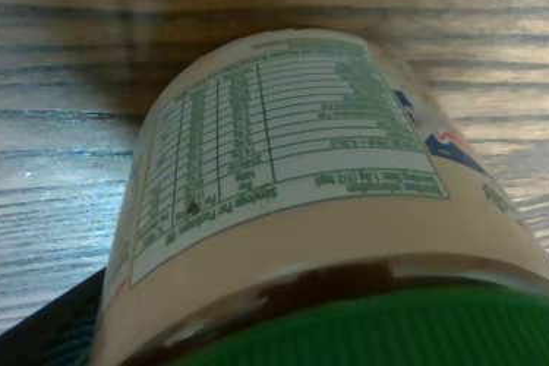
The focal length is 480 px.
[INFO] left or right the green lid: right
